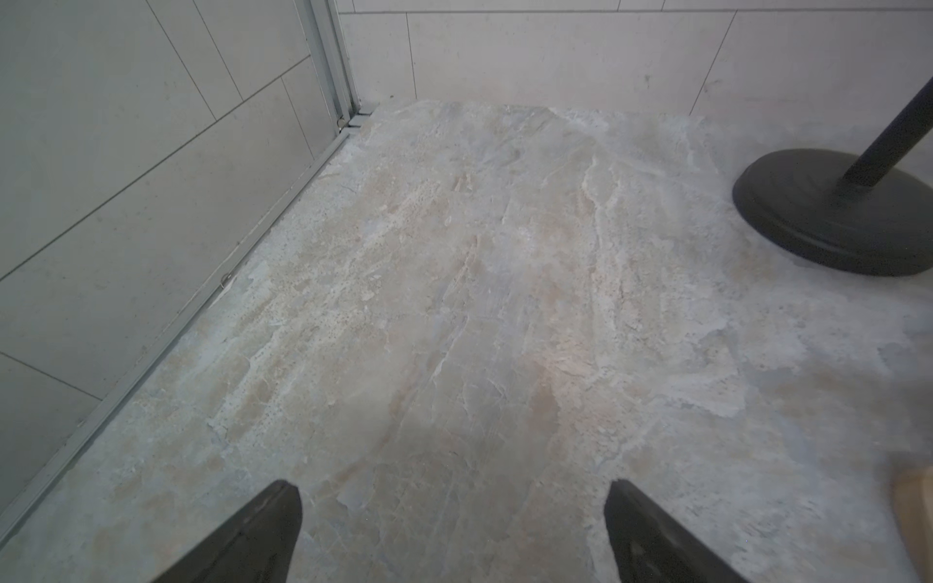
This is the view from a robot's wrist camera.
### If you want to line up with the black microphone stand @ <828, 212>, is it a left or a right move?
Right

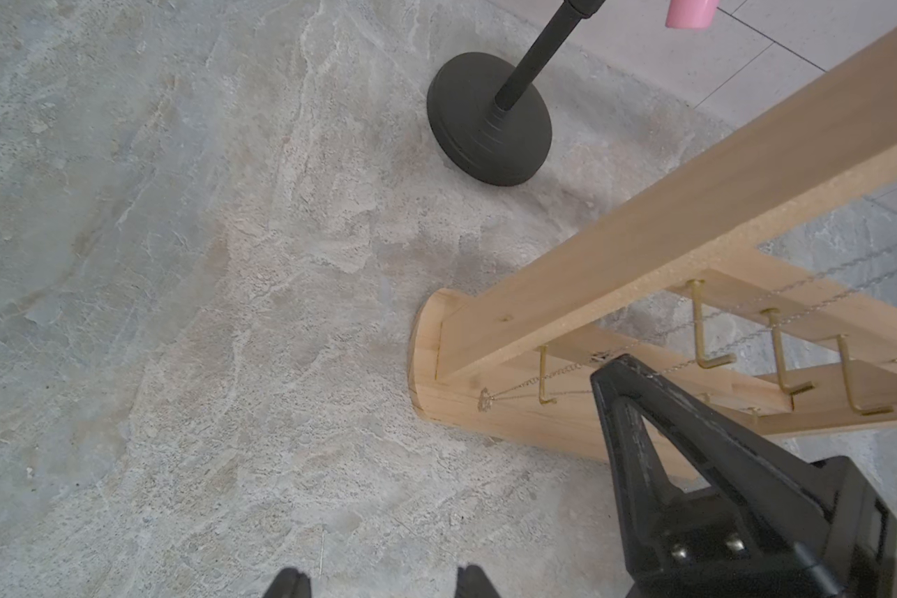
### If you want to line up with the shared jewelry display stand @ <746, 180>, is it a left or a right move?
Right

